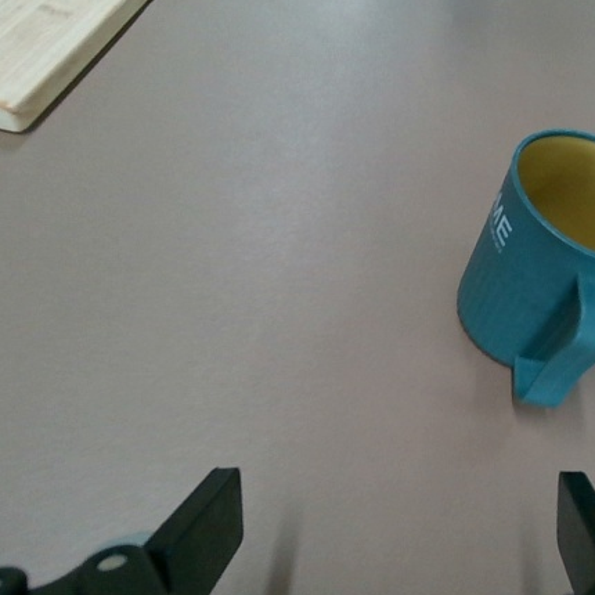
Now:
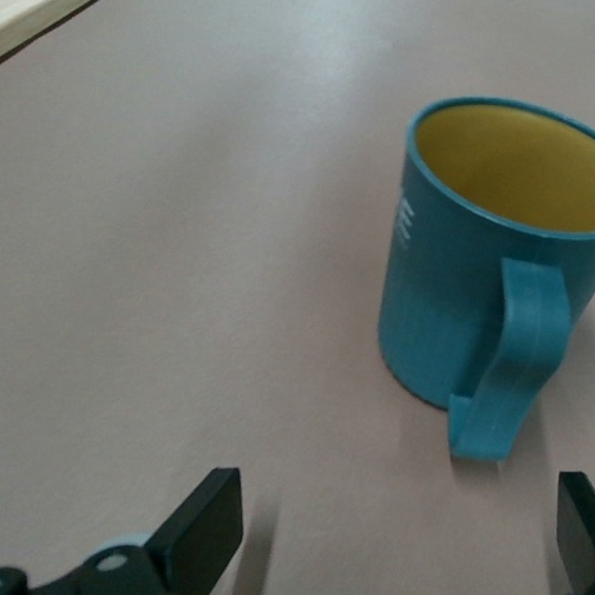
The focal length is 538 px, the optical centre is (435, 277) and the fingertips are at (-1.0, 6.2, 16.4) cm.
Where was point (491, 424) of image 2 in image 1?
[553, 383]
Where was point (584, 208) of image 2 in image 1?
out of view
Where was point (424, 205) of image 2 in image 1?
[521, 226]
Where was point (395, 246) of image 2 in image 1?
[488, 245]
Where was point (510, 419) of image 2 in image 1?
[567, 383]
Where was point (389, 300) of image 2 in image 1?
[475, 283]
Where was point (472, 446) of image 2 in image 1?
[536, 396]
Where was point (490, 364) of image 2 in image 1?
[562, 347]
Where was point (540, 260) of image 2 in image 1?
out of view
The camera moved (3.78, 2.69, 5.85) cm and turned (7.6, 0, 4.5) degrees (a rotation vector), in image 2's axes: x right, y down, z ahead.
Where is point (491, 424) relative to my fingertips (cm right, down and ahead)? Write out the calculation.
Match in image 1: (553, 383)
Lens distortion: small
With the camera's turn undone = (553, 383) rotated by (-7.6, 0, -4.5) degrees = (568, 449)
Disparity in x = 568 − 491 = 77 px
Pixels from centre = 568 − 435 = 133 px
Depth = (focal length × move right − pixels from centre × move ahead) / disparity = (538 × 3.78 − 133 × 5.85) / 77 = (2033.64 − 778.05) / 77 = 1255.59 / 77 = 16.3 cm
Right of the camera = (x − centre x) × depth / focal length = (491 − 435) × 16.3 / 538 = 1.7 cm
Down from the camera = (y − centre y) × depth / focal length = (424 − 277) × 16.3 / 538 = 4.5 cm
From the fingertips = (right, down, depth) − fingertips = (1.7, 4.5, 16.3) − (-1.0, 6.2, 16.4) = (2.7, -1.7, -0.1) cm
Between the fingers? maybe
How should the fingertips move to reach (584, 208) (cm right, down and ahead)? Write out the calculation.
Match in image 1: out of view, so can't triangulate
Estimated depth ≈ 19.9 cm
Right of the camera = (x − centre x) × depth / focal length = (584 − 435) × 19.9 / 538 = 5.5 cm
Down from the camera = (y − centre y) × depth / focal length = (208 − 277) × 19.9 / 538 = -2.6 cm
From the fingertips = (right, down, depth) − fingertips = (5.5, -2.6, 19.9) − (-1.0, 6.2, 16.4) = (6.5, -8.8, 3.5) cm
Between the fingers? no
